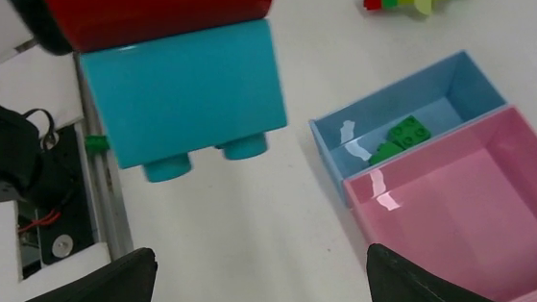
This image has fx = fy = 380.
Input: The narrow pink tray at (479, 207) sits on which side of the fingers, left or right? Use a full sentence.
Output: Relative to my fingers, the narrow pink tray at (479, 207) is on my right.
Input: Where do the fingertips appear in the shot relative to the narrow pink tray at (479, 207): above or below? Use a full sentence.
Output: The fingertips appear below the narrow pink tray at (479, 207) in the shot.
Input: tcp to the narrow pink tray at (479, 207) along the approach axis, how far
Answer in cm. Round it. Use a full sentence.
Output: In the pointing direction, the distance still to close between the jaws and the narrow pink tray at (479, 207) is 16 cm.
